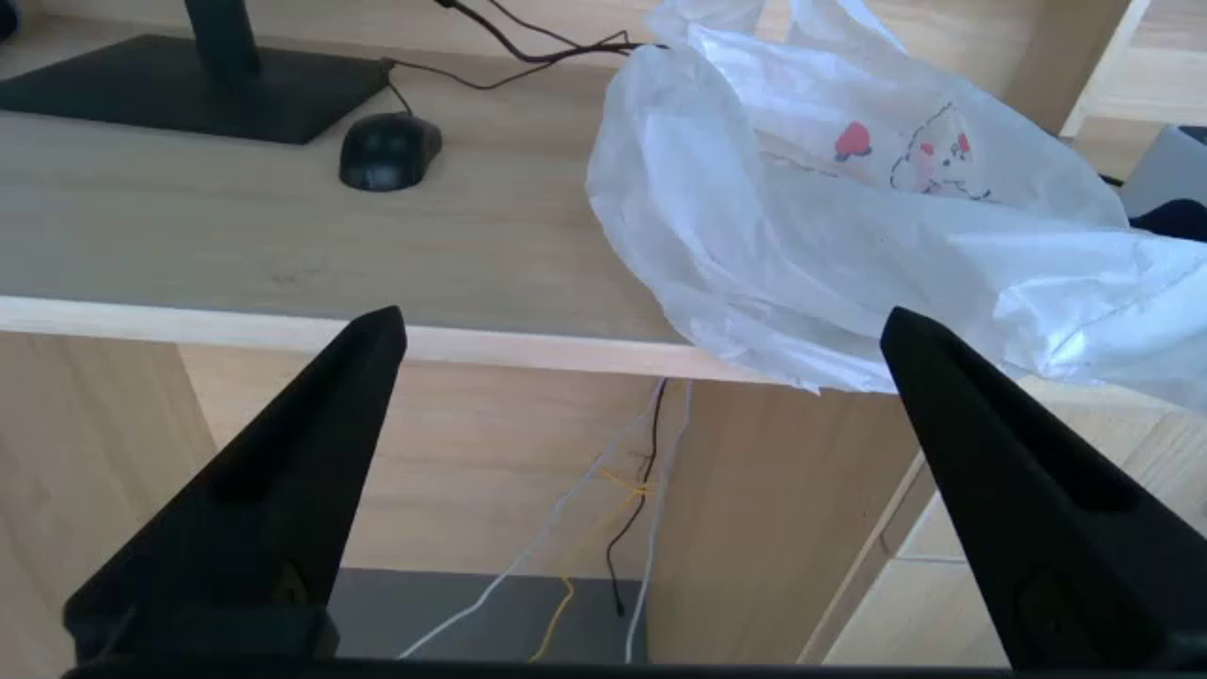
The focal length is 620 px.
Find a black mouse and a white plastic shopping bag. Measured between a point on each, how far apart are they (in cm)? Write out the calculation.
Black mouse: pixel (387, 153), depth ≈ 36.2 cm
White plastic shopping bag: pixel (887, 208), depth ≈ 19.1 cm
Offset across the image ≈ 22.8 cm
Depth offset = 36.2 − 19.1 = 17.1 cm
Total distance = √(offset across the image² + depth offset²) = √(22.8² + 17.1²) = 28.5 cm
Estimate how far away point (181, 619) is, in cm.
6.4
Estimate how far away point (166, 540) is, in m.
0.072
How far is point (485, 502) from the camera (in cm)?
101.6
